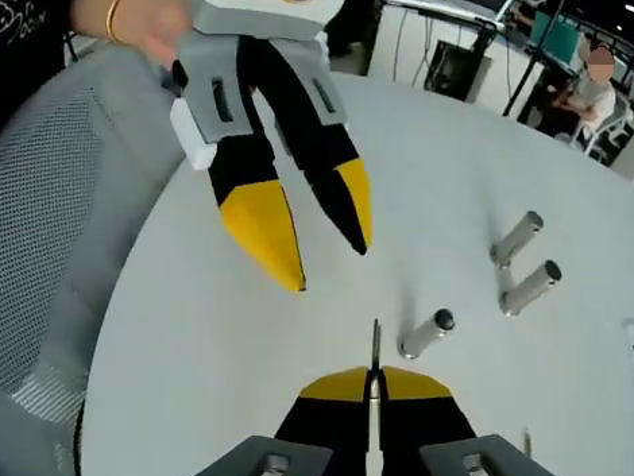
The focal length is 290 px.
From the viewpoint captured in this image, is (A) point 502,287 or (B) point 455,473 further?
(A) point 502,287

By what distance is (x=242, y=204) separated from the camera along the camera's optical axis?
4.14 inches

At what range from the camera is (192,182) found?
27.7 centimetres

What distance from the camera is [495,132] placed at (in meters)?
0.408

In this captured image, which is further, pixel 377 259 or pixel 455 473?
pixel 377 259

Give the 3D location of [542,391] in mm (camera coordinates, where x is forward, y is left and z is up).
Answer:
(163, -190, -137)

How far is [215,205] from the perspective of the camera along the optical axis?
0.857ft

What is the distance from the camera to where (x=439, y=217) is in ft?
0.890

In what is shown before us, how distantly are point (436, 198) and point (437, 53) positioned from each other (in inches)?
74.32

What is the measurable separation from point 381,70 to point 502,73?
871mm

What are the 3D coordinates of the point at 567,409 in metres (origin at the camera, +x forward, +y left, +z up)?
(0.148, -0.221, -0.161)

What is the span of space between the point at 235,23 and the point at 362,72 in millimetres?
2545

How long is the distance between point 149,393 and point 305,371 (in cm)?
12.0

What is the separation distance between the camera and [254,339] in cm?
19.2

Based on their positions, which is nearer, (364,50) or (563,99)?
(563,99)

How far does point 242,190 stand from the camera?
0.348ft

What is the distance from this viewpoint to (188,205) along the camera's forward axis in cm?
25.9
